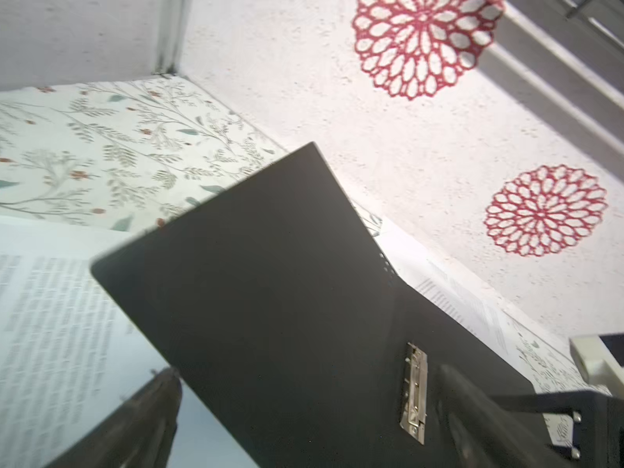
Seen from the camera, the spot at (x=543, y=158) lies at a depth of 433 millimeters.
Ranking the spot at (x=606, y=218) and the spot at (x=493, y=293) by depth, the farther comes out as the spot at (x=493, y=293).
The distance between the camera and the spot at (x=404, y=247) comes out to 486 millimeters.
